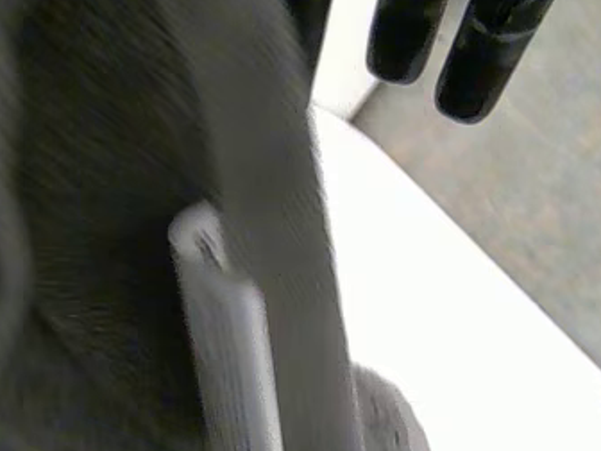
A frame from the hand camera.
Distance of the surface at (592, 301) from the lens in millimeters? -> Roughly 675 millimeters
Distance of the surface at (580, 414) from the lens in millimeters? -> Roughly 523 millimeters
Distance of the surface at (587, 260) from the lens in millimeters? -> Roughly 687 millimeters
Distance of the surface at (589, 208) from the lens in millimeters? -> Roughly 698 millimeters
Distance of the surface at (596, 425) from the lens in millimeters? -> Roughly 527 millimeters
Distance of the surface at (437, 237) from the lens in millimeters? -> Roughly 670 millimeters
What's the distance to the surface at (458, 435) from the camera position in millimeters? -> Roughly 388 millimeters
